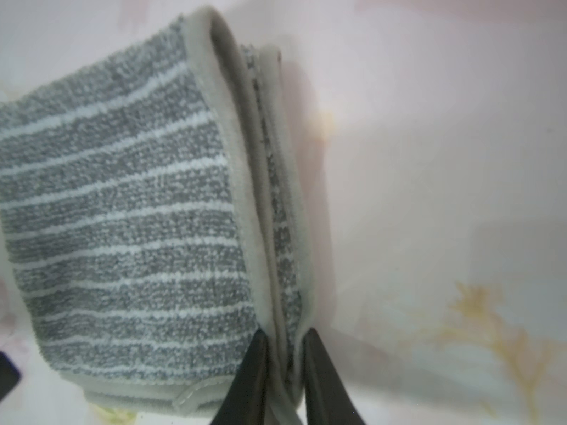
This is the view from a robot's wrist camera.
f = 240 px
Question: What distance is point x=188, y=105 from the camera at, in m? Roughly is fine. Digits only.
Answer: 0.08

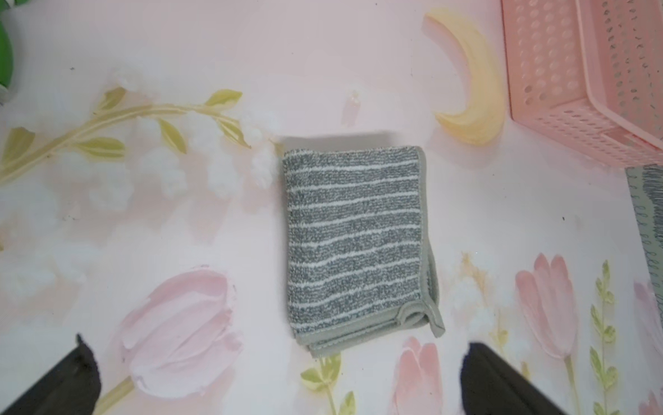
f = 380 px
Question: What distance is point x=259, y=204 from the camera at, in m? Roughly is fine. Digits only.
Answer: 0.27

